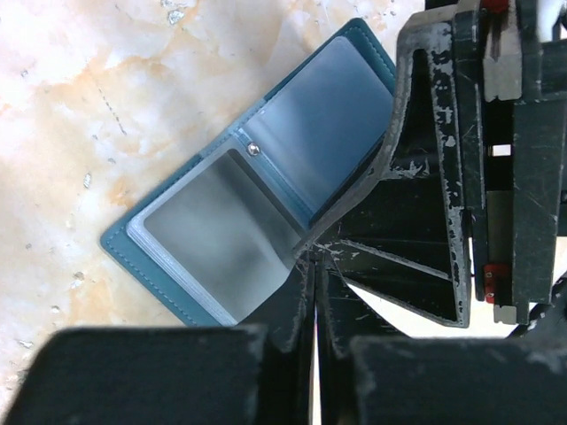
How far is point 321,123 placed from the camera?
0.604ft

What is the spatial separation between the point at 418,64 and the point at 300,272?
0.070m

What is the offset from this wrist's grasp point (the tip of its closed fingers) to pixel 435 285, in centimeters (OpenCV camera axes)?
(4.4, 0.8, -1.1)

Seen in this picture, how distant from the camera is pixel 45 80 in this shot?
16.8 centimetres

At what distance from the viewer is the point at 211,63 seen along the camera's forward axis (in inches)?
7.40

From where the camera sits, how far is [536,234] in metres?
0.094

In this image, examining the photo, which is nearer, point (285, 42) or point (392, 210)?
point (392, 210)

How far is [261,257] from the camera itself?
186 mm

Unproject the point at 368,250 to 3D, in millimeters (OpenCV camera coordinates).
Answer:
(33, 14, 143)

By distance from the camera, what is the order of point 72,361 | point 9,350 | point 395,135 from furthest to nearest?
point 9,350
point 395,135
point 72,361

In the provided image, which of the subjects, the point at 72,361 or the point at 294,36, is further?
the point at 294,36

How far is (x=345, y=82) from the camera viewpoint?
0.584ft

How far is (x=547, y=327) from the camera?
0.824ft

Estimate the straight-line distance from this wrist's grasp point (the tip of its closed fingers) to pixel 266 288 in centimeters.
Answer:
4.6

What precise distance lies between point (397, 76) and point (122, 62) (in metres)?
0.136

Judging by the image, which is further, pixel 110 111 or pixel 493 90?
pixel 110 111

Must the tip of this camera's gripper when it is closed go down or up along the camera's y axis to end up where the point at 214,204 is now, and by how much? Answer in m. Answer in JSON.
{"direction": "up", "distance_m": 0.023}

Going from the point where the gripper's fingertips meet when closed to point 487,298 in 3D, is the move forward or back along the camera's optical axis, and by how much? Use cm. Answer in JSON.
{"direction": "back", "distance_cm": 3.0}

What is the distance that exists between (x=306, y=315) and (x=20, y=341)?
0.140 m

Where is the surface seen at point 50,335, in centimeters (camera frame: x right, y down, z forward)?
(-9.8, 5.2, 16.8)

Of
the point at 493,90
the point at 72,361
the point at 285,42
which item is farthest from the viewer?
the point at 285,42

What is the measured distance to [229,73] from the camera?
7.50 inches

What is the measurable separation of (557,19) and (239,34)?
145 millimetres

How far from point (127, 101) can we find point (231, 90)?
0.156 ft

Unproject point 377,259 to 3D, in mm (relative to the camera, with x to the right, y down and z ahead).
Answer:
(37, 19, 148)

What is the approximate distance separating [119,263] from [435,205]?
13.6 cm

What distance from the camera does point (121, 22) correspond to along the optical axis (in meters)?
0.177
